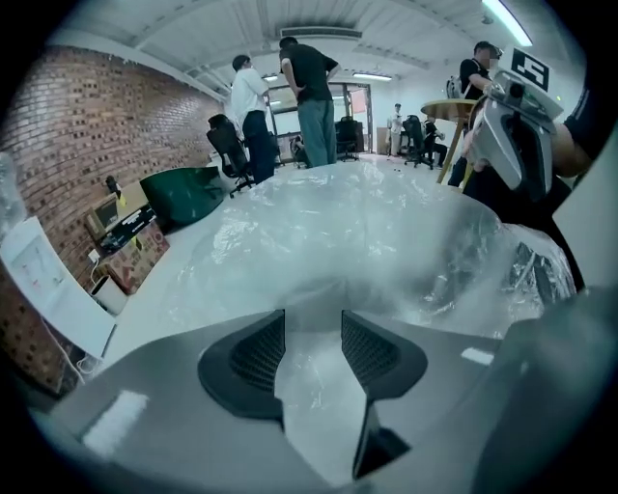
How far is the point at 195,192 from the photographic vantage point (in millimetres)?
1371

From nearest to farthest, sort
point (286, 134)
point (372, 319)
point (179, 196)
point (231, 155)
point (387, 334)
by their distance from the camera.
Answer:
point (387, 334) < point (372, 319) < point (179, 196) < point (231, 155) < point (286, 134)

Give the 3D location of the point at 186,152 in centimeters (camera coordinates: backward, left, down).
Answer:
(-179.4, 212.8, -152.9)

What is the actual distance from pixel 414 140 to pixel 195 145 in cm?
433.8

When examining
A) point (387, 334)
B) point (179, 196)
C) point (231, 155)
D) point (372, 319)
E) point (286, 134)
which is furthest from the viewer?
point (286, 134)

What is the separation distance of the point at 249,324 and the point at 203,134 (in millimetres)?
3837

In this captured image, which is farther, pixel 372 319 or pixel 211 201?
pixel 211 201

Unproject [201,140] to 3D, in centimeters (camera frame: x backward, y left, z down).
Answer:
(-215.8, 222.3, -206.2)

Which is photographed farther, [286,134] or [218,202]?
[286,134]

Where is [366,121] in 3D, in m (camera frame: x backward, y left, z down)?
(-3.906, -1.852, -4.104)

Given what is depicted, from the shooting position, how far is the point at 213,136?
1404mm

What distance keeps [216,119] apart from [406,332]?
2307 mm

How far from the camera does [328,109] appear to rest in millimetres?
1079

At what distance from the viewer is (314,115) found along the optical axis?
3.475 feet

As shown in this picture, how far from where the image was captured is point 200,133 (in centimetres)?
210.4

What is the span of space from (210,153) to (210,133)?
1553 millimetres

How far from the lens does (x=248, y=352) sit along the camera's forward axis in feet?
0.220

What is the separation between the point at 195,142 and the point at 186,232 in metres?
2.095

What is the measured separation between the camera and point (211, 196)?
5.579 ft

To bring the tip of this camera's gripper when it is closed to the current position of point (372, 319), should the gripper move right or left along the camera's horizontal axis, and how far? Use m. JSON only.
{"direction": "right", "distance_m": 0.034}

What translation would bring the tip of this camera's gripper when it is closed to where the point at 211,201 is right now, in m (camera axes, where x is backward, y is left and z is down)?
(-1.581, 1.339, -0.604)

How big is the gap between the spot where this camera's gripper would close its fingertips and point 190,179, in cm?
191.5

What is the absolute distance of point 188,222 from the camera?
1.438m

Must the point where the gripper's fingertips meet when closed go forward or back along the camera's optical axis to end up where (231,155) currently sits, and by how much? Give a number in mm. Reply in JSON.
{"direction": "forward", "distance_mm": 1498}

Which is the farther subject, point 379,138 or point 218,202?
point 379,138

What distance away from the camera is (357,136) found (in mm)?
3168

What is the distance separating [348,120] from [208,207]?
12.469 feet
